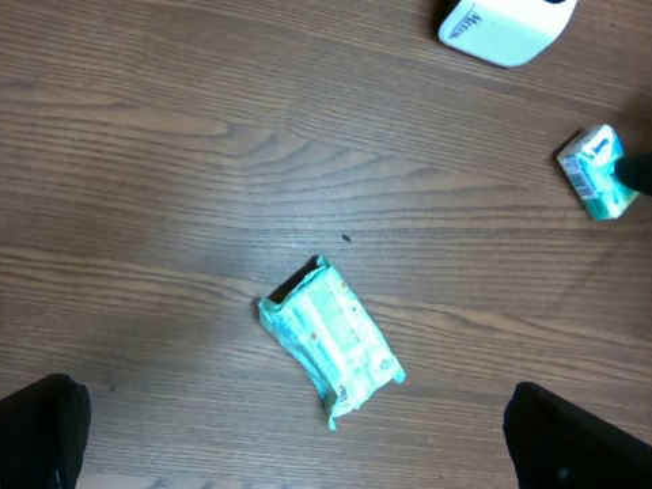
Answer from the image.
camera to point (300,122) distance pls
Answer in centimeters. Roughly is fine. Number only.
37
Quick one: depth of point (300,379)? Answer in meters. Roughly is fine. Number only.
0.36
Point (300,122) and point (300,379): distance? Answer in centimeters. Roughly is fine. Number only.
21
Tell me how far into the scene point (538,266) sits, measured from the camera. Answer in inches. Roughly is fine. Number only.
17
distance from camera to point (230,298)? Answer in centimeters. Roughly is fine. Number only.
35
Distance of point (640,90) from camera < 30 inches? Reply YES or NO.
YES
